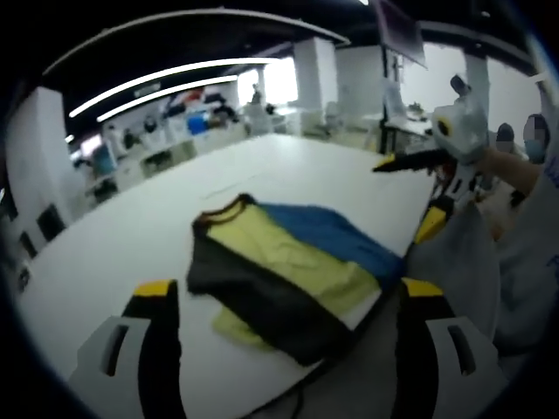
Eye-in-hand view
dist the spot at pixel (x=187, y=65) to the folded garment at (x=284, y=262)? Close to 543 centimeters.
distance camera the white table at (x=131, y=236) Close to 44 centimeters.
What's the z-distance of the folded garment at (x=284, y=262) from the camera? That's 32 centimeters.
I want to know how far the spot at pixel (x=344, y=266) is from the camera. The depth is 30 centimeters.
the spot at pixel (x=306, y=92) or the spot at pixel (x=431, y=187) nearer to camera The spot at pixel (x=431, y=187) is closer.
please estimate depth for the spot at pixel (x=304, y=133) I'd say 390 centimeters.
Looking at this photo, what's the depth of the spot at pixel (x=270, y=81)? 476 centimeters or so.
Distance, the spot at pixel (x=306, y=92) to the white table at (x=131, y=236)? ~469 centimeters
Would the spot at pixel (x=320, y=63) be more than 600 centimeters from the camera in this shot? no
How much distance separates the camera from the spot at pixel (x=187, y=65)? Roughly 332 centimeters.
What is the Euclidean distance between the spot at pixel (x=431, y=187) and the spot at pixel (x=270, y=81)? Roughly 571 centimeters.
